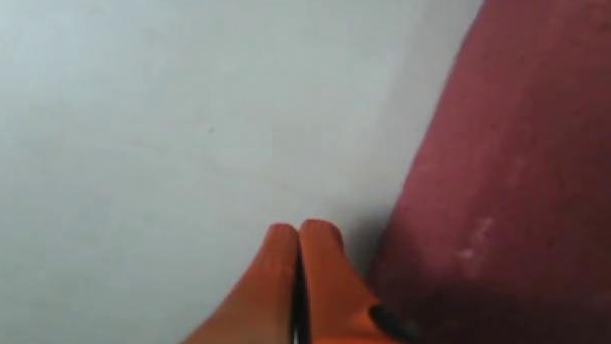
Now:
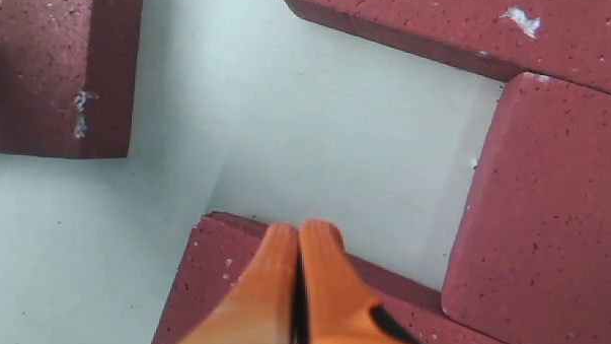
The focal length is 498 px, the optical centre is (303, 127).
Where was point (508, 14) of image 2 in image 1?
out of view
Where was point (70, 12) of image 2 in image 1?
out of view
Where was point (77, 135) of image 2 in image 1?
out of view
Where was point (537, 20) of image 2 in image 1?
out of view
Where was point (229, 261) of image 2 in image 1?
out of view
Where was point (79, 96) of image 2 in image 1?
out of view
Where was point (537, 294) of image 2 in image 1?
out of view
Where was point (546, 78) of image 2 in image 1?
out of view
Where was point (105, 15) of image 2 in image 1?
out of view
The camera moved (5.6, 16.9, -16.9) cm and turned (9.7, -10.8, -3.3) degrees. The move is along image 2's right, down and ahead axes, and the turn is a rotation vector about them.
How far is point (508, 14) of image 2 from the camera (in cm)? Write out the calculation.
In image 1: out of view, so can't triangulate
Depth by eye ≈ 23.7 cm
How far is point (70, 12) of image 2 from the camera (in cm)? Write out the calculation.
In image 1: out of view, so can't triangulate
Depth by eye ≈ 27.7 cm
